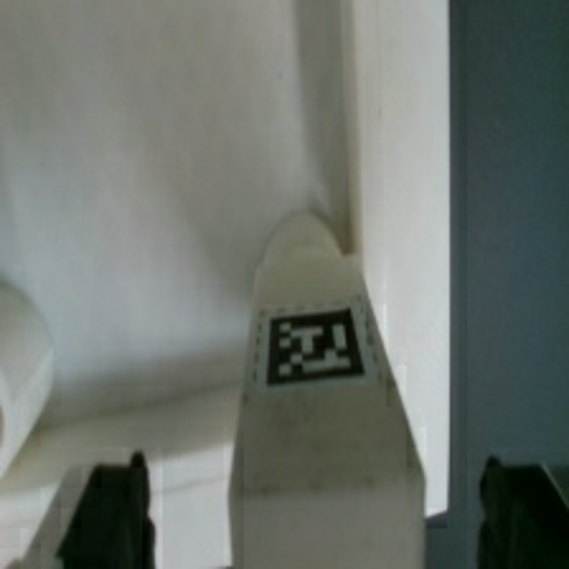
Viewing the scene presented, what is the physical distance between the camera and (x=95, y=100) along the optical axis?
139 mm

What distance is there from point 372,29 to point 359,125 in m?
0.015

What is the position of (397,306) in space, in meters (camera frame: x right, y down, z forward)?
(0.035, 0.005, 0.128)

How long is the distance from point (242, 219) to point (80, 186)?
5.8 centimetres

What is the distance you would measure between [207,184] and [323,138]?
0.043 meters

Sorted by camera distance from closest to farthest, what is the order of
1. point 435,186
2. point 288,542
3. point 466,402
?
point 288,542, point 435,186, point 466,402

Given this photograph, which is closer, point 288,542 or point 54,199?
point 288,542

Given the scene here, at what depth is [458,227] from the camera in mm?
154

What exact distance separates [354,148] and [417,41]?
25 mm

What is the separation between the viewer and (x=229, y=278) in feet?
0.498

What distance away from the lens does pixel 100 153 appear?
5.60 inches

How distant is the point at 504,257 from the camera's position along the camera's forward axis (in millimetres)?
157

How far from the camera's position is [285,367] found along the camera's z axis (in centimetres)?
8.7

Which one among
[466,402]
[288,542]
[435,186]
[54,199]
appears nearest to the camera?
[288,542]

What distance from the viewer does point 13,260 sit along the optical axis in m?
0.147

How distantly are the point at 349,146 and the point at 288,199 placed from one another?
0.082ft

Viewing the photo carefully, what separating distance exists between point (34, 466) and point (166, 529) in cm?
5.2

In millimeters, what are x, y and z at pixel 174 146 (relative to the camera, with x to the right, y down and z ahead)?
(-41, -27, 143)

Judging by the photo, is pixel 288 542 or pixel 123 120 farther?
pixel 123 120

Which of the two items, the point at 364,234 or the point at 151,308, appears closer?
the point at 364,234

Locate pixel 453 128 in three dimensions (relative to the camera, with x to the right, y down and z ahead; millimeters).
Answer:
(60, -31, 147)

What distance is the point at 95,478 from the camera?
77 millimetres

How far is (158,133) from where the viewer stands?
142 mm
